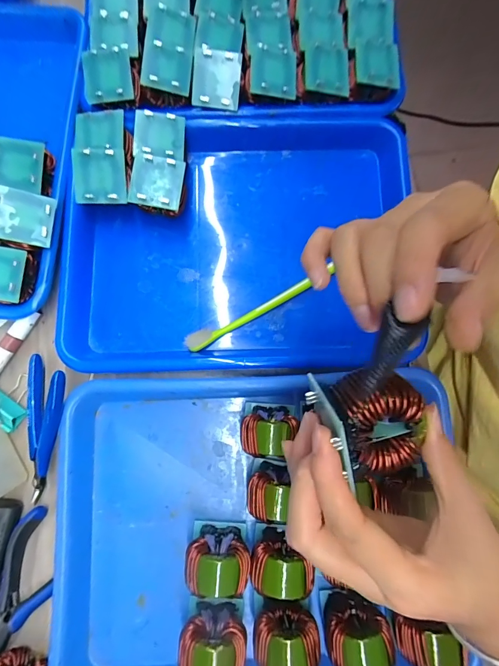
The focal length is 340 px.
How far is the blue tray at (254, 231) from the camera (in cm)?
33.2
